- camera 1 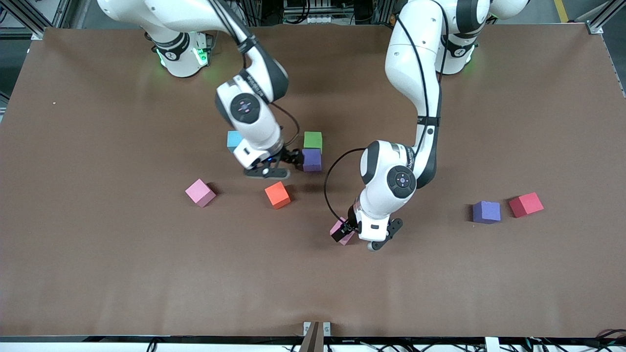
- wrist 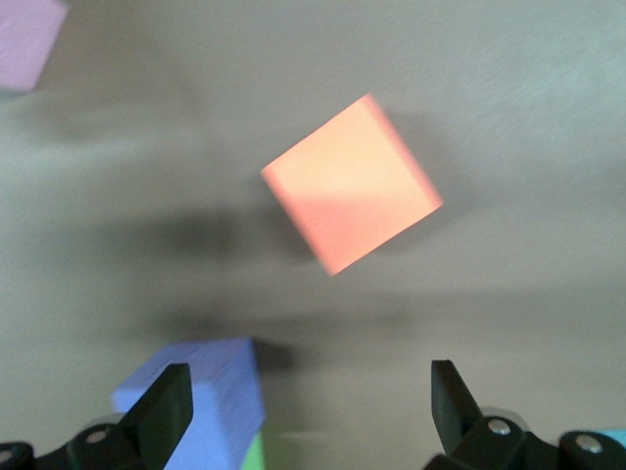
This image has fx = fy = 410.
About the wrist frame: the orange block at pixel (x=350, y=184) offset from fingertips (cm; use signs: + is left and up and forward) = (-1.6, 7.2, 3.5)
